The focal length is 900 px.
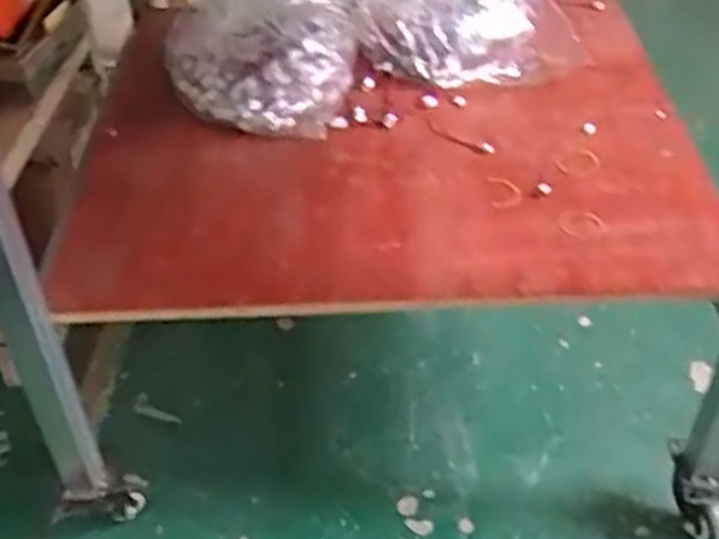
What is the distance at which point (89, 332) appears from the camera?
1.38 metres

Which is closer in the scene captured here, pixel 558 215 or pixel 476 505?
pixel 558 215

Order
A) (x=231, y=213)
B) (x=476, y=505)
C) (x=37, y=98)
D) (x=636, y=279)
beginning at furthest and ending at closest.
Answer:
(x=37, y=98) > (x=476, y=505) > (x=231, y=213) > (x=636, y=279)

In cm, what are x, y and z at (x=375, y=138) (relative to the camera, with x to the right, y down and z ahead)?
(2.0, -16.7, 115.7)

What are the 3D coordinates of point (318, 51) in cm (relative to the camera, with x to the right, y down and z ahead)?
(-5.3, -28.4, 117.4)

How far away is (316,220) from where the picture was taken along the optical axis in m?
1.01

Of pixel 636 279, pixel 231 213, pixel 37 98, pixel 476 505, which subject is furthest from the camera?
pixel 37 98

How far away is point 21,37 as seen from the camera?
4.167ft

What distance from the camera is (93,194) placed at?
42.34 inches

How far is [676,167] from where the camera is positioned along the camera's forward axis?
1.07 metres

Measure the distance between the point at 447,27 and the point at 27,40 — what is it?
0.59 meters

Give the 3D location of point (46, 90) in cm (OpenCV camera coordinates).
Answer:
(-46.1, -26.3, 133.2)

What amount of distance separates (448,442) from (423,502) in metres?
0.09

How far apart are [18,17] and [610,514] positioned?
41.23 inches

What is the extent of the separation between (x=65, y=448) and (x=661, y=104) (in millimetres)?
831

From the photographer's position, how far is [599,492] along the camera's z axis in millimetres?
1152

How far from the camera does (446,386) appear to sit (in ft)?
4.20

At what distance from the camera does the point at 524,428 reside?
123.2cm

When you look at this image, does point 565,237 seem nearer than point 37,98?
Yes

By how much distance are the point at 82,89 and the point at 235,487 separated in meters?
0.71

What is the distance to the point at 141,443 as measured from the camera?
1.25 metres

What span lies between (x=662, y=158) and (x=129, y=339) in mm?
809

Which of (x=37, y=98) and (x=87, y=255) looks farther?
(x=37, y=98)
